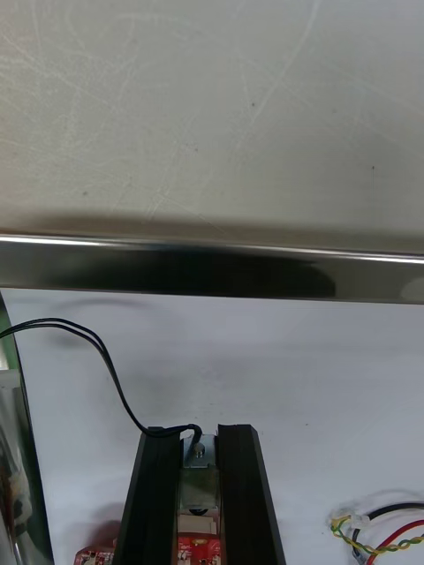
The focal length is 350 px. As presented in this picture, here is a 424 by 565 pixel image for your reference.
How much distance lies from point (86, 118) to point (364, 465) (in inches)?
6.57

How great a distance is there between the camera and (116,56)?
80 mm

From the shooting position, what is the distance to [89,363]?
4.48 inches

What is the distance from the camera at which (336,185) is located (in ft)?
0.313

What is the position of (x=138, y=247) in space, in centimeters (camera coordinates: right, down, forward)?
(-1.3, -0.5, 6.7)

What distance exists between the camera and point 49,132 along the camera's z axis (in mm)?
86

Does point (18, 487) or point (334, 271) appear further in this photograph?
point (18, 487)

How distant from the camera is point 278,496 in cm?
15.3

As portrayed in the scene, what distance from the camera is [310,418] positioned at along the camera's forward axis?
132 millimetres

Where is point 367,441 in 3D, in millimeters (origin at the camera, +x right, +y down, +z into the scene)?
(67, 69, 140)

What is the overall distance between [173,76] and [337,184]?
0.168 feet

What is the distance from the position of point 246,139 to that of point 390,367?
0.094 m

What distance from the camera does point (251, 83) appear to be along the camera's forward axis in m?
0.084

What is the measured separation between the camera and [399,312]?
113 mm

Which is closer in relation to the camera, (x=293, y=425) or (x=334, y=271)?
(x=334, y=271)

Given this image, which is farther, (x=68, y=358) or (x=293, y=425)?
(x=293, y=425)
